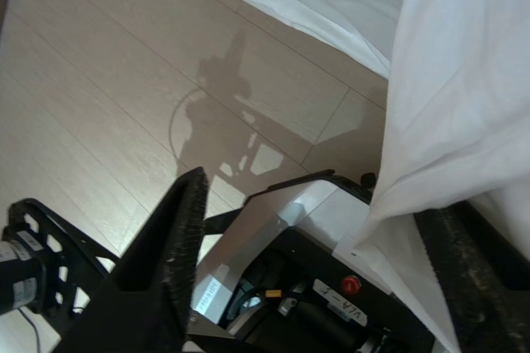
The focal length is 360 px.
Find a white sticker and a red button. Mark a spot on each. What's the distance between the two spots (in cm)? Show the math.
White sticker: pixel (338, 301), depth ≈ 52.5 cm
Red button: pixel (350, 282), depth ≈ 51.5 cm
Offset in the image plane ≈ 3.5 cm
Depth offset = 52.5 - 51.5 = 1.0 cm
Straight-line distance = √(offset in the image plane² + depth offset²) = √(3.5² + 1.0²) = 3.6 cm
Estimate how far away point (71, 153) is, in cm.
126.1
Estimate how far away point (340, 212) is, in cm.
50.8
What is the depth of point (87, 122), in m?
1.185
